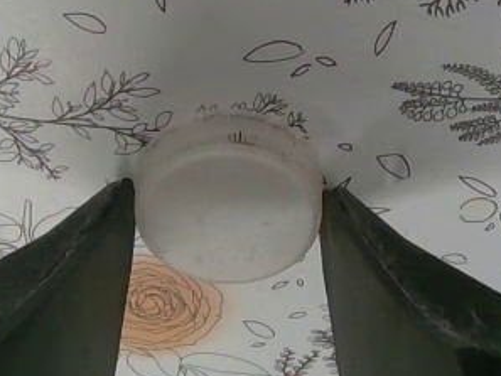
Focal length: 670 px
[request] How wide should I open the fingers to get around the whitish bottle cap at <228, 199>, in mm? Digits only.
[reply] 38
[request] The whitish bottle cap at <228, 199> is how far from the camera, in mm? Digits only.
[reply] 134
